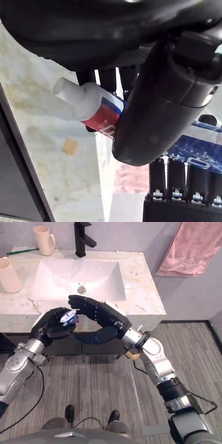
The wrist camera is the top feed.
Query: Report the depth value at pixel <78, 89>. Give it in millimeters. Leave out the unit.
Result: 92
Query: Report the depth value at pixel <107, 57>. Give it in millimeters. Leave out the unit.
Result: 65
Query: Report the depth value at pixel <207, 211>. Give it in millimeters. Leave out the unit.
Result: 125
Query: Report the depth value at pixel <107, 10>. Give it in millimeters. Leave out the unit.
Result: 41
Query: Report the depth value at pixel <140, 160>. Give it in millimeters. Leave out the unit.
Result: 72
